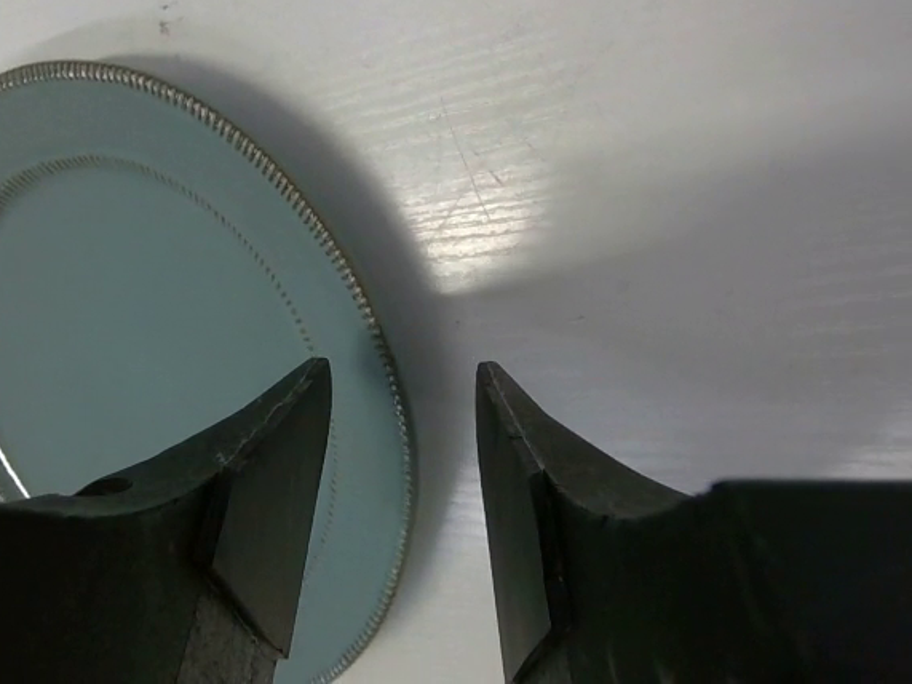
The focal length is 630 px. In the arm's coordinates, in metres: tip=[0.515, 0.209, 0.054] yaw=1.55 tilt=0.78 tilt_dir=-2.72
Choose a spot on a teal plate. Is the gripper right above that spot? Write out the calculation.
Teal plate: at (117, 269)
Where the gripper would land: (441, 349)
Gap right in the image ≈ -0.105 m
Gap up in the image ≈ 0.018 m
Image right, in the arm's axes = (cos(yaw), sin(yaw)) = (cos(1.55), sin(1.55)) = (0.021, 1.000)
Image up, in the arm's axes = (-sin(yaw), cos(yaw)) = (-1.000, 0.021)
Move = gap right · image right + gap up · image up = -0.105 · (0.021, 1.000) + 0.018 · (-1.000, 0.021) = (-0.020, -0.105) m
Target = tip + move = (0.515, 0.209) + (-0.020, -0.105) = (0.495, 0.104) m
Distance to move = √((-0.020)² + (-0.105)²) = 0.107 m
Lined up (within 0.02 m)? 0.107 ≥ 0.02, so no
